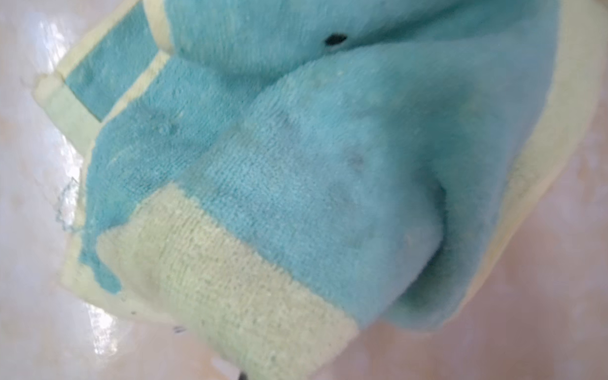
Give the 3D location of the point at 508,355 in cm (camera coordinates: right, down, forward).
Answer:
(10.6, 8.1, 19.1)

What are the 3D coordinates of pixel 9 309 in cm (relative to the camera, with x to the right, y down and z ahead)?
(-13.6, 5.2, 13.9)

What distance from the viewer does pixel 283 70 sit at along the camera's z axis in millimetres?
112

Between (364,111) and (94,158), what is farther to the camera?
(94,158)

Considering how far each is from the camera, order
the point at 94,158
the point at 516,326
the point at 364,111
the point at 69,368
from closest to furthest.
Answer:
the point at 364,111 → the point at 94,158 → the point at 69,368 → the point at 516,326

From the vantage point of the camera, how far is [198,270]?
7.8 centimetres

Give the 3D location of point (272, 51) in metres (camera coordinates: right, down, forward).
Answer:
(-0.011, -0.042, 0.107)

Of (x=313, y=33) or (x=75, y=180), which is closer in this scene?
(x=313, y=33)

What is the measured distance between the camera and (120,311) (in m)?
0.146

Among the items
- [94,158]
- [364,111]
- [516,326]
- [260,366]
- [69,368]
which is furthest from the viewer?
[516,326]

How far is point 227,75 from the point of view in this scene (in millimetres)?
120

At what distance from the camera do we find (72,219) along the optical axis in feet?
0.465

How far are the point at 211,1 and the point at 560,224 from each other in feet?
0.655

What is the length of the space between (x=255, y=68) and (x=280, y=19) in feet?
0.059

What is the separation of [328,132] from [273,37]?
35 mm

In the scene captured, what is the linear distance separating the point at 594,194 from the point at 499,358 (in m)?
0.095

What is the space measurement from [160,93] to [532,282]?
206 mm

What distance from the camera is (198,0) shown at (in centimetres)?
9.4

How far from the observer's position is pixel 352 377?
0.174 m

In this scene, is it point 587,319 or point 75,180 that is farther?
point 587,319

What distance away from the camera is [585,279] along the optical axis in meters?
0.197

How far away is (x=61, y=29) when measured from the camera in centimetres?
13.6

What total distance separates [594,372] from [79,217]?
0.277 metres
